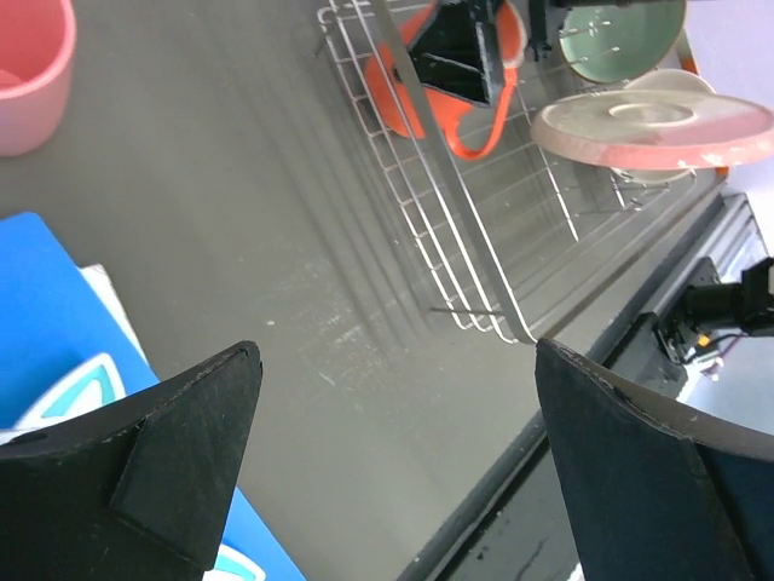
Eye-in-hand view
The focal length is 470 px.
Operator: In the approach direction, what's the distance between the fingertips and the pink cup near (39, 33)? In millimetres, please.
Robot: 165 mm more.
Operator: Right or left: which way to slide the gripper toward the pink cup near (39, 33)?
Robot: Left, I think.
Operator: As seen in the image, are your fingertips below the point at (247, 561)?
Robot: No.
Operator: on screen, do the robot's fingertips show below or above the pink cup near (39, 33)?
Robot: In the picture, the robot's fingertips are below the pink cup near (39, 33).
